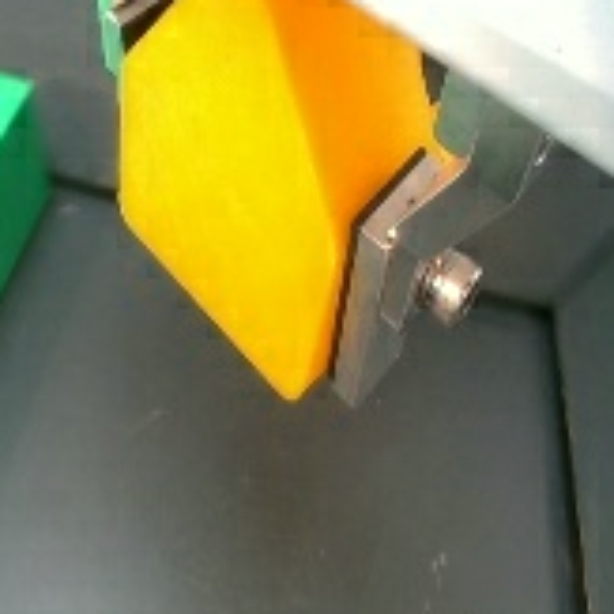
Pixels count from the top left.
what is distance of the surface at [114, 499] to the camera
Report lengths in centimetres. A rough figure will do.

Approx. 22 centimetres

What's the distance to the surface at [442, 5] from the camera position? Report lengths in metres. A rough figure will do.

Approx. 0.07 metres

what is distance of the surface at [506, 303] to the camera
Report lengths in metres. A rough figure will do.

Approx. 0.30 metres

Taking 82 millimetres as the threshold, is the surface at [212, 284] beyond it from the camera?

Yes

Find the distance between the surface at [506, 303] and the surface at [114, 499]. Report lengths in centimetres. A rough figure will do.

Approx. 20 centimetres

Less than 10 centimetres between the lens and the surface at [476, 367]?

No

